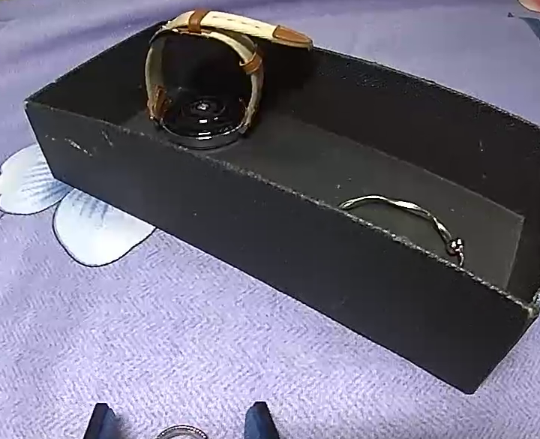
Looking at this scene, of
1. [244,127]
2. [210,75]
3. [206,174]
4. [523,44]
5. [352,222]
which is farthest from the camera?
[523,44]

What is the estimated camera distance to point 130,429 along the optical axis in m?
0.116

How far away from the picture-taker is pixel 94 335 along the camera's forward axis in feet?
0.448

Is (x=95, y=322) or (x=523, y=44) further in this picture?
(x=523, y=44)

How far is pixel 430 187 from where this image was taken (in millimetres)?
189

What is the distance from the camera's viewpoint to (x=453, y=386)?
12.6cm

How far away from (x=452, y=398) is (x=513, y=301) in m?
0.043

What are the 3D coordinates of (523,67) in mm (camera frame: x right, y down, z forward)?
(186, -114, 285)

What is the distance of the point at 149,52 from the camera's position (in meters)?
0.195

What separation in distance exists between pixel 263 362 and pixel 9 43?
26.8 cm

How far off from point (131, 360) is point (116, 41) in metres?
0.232

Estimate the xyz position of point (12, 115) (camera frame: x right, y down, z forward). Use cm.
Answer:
(-14.7, -6.7, 23.7)

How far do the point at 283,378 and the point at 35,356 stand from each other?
80mm

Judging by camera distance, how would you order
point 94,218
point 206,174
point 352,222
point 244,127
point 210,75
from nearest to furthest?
point 352,222 < point 206,174 < point 94,218 < point 244,127 < point 210,75

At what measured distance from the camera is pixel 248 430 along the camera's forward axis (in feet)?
0.359

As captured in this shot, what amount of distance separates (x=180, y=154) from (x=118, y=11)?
0.666 feet

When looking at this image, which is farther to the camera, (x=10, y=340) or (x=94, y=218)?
(x=94, y=218)

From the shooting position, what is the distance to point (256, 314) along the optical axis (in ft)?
0.474

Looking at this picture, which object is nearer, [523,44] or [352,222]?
[352,222]

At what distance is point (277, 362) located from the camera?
0.132 meters

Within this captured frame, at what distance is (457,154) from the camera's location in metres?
0.183

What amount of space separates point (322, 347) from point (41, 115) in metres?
0.137

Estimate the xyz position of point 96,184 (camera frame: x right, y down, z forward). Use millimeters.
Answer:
(-69, -16, 178)
